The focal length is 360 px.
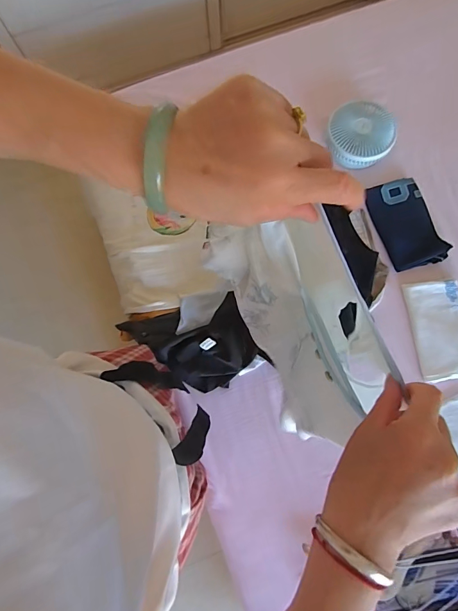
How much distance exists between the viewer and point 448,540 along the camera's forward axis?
0.76 metres

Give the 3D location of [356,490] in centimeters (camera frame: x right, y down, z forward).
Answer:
(8.7, 12.6, 23.8)

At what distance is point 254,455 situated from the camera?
0.83 meters

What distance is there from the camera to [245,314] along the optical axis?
753 mm

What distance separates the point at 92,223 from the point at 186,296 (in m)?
0.75

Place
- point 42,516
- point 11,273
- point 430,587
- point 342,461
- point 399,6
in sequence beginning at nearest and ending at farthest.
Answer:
point 42,516 < point 342,461 < point 430,587 < point 399,6 < point 11,273

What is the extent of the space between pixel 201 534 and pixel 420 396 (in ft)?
3.96

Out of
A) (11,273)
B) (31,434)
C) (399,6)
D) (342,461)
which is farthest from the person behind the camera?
(11,273)

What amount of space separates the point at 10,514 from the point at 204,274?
74.0 cm

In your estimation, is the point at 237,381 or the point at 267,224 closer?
the point at 267,224

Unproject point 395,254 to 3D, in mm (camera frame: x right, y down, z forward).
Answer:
(436, -132, 933)

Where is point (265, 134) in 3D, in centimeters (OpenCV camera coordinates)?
(2.0, -9.3, 20.0)

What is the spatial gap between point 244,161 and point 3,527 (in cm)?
22.6

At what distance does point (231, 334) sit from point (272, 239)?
0.57 m

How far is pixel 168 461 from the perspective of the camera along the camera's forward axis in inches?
13.73

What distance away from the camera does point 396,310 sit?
2.934 feet

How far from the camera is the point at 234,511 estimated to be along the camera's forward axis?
0.81 meters

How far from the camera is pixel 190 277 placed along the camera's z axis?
2.960 feet

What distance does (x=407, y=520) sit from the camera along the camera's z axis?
0.23 m

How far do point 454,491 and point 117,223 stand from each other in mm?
962

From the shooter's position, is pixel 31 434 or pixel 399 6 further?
pixel 399 6

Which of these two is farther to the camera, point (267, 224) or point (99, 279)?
point (99, 279)

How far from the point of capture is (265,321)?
729 mm
